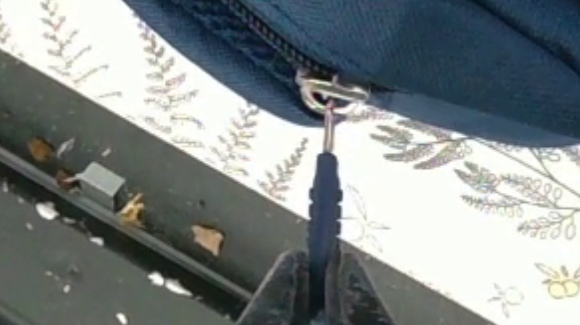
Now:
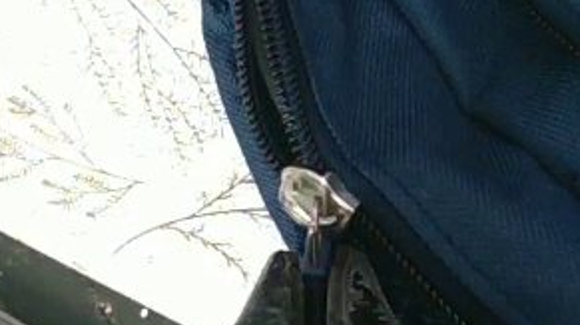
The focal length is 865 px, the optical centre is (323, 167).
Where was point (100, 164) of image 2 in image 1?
out of view
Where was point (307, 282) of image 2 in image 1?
on the gripper
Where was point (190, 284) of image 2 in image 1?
out of view
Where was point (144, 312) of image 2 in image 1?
out of view
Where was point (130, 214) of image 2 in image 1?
out of view
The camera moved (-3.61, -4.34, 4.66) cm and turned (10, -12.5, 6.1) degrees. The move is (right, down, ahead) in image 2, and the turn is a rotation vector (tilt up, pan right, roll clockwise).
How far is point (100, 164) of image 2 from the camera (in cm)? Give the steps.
Same point in image 1: out of view, so can't triangulate
Estimated depth ~ 27.4 cm
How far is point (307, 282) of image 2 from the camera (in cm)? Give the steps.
Same point in image 1: it moves with the camera, so can't triangulate
Estimated depth ~ 12.7 cm
